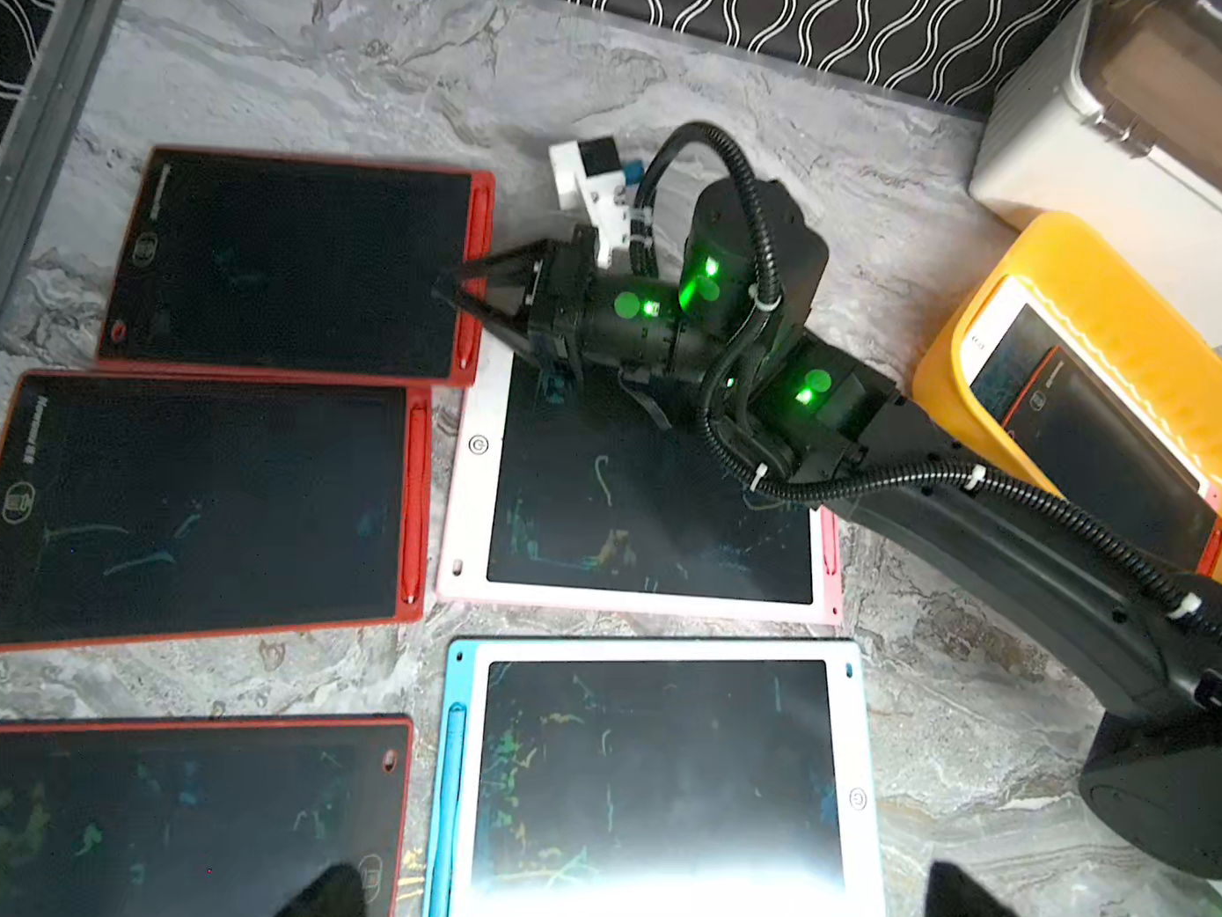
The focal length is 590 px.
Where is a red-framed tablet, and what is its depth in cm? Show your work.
Location: (284, 260)
Edge pixels: (288, 380), (304, 154)
Size in the image = √((304 − 288)² + (380 − 154)²) = 227 px
True size ≈ 16.1 cm
Distance = focal length × true size / size in the image = 590 × 16.1 / 227 = 41.8 cm
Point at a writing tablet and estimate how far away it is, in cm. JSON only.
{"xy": [190, 509], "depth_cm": 34.2}
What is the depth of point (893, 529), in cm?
30.6
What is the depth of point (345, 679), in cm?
35.0
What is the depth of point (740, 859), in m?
0.38
